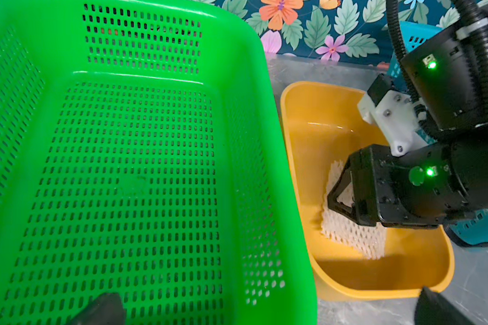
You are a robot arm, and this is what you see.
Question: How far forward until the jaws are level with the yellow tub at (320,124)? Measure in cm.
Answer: approx. 34.3 centimeters

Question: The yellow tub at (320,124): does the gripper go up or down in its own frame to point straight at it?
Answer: down

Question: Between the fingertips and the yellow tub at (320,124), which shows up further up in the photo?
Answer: the yellow tub at (320,124)

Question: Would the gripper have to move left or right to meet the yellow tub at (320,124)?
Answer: right

